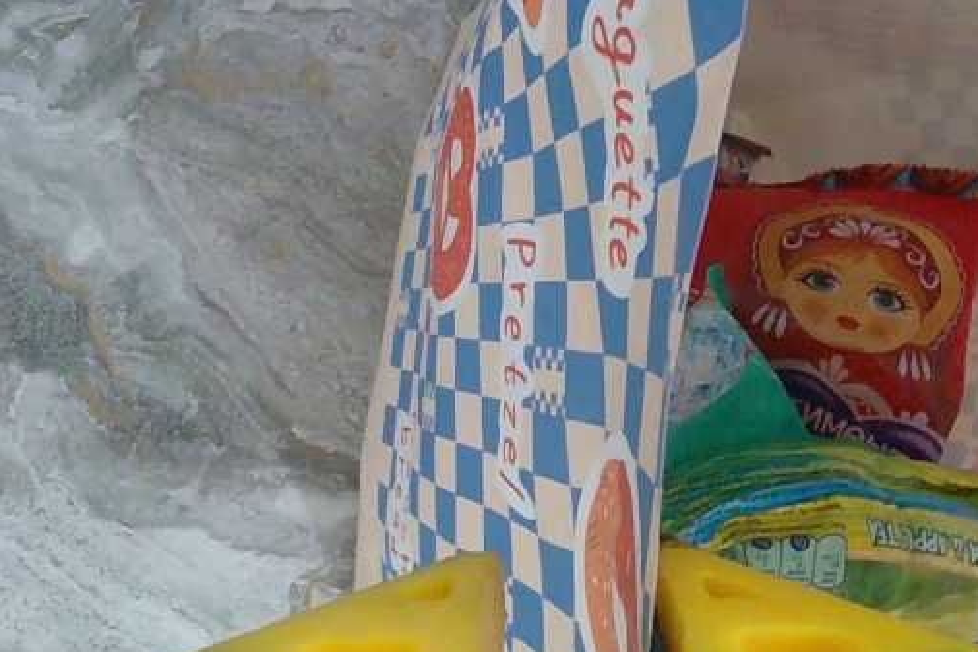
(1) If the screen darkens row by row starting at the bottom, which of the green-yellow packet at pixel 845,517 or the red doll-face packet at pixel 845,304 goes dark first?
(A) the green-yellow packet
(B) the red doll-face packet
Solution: (A) the green-yellow packet
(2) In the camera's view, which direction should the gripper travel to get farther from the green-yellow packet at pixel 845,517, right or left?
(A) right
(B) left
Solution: (B) left
